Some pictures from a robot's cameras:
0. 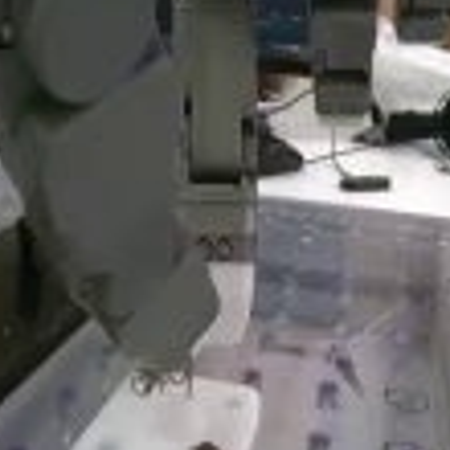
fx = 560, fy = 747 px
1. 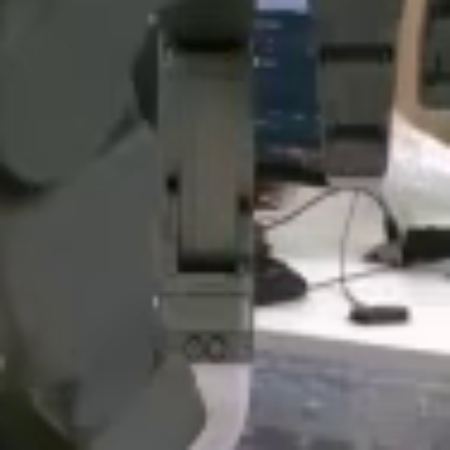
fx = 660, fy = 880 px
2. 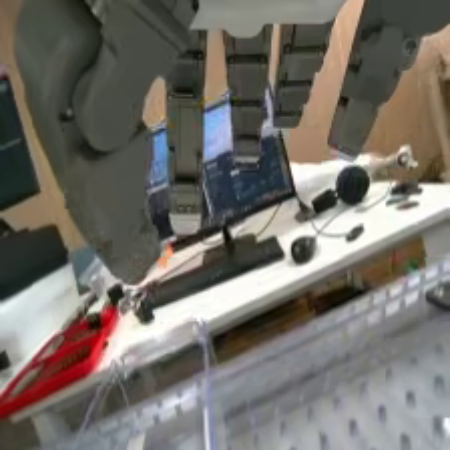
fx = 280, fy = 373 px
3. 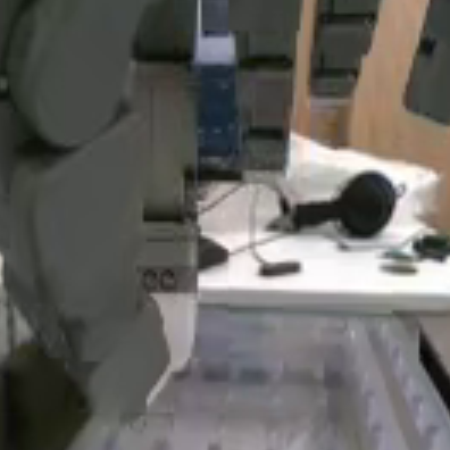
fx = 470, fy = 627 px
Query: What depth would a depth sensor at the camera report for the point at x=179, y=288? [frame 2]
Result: That's 79.5 cm.
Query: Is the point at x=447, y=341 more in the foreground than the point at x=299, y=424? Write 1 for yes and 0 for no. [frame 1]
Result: 0
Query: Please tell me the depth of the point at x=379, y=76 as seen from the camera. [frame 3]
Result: I'd estimate 233.5 cm.
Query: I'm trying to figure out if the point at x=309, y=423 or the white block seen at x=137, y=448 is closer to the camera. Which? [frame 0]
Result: The white block seen at x=137, y=448, it seems.
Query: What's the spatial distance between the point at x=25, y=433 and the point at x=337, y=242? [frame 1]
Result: Somewhere around 88.5 cm.
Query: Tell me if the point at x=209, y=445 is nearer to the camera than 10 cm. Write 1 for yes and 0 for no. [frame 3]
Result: 0
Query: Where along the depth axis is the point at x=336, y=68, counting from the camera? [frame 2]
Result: It's 248.6 cm away.
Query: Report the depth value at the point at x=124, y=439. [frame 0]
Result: Looks like 14.1 cm.
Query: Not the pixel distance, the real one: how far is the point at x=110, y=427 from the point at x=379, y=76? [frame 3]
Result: About 235.8 cm apart.
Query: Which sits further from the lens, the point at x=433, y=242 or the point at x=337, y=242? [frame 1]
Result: Farther: the point at x=337, y=242
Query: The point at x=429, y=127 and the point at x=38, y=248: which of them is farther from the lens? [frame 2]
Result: The point at x=429, y=127 is more distant.
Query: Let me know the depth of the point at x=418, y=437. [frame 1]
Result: I'd estimate 26.2 cm.
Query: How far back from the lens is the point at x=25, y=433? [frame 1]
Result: I'd estimate 23.6 cm.
